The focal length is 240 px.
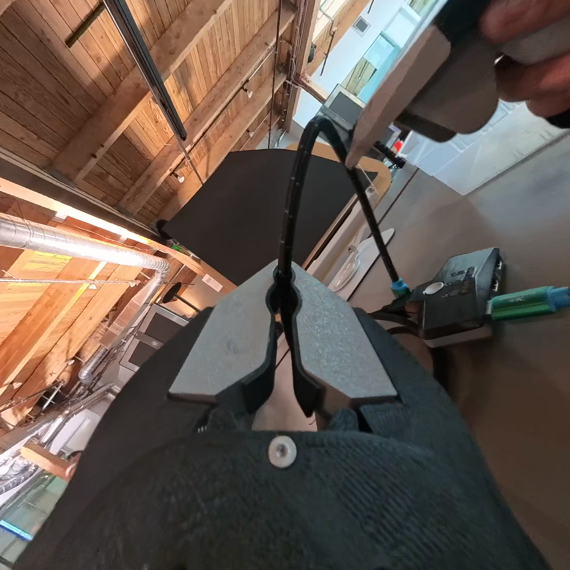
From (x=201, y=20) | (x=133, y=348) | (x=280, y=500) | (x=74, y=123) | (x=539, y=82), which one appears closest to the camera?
(x=280, y=500)

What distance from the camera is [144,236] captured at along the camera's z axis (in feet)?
11.36

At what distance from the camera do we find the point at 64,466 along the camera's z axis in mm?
4635

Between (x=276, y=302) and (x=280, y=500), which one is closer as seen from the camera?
(x=280, y=500)

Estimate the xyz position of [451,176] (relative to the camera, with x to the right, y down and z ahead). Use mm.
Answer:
(207, -135, 297)

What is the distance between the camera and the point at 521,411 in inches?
4.80

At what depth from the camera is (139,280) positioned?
4.95m

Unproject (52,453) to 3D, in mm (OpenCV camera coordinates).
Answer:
(-4677, 3389, 4802)

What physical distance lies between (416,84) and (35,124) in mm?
3508

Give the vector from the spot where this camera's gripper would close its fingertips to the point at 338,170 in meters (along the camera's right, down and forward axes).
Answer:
(0.095, -0.190, 0.274)

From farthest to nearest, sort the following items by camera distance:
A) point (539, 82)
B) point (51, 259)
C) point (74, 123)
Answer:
1. point (51, 259)
2. point (74, 123)
3. point (539, 82)

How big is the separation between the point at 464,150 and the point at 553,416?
274mm

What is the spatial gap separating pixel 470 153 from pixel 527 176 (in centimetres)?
6.2

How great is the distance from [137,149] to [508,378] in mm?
4515

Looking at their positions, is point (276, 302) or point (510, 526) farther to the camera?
point (276, 302)

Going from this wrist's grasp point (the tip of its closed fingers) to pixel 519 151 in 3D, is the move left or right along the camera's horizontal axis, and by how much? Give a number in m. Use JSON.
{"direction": "right", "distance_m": 0.244}

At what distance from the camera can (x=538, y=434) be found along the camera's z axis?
0.365ft

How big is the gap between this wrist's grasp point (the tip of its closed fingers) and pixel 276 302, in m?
0.05

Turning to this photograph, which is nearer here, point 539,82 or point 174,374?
point 174,374

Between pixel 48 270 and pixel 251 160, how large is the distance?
4420 millimetres

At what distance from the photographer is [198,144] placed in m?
4.70

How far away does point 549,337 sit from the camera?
0.13 meters

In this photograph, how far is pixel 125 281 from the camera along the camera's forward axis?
4416mm

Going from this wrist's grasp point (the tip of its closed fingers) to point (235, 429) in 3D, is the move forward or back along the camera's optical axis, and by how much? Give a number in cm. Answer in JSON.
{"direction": "back", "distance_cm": 9.5}

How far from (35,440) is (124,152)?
5.95 meters

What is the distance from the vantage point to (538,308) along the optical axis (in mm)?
127

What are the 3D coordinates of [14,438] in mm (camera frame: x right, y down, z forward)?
(-4762, 2690, 4204)
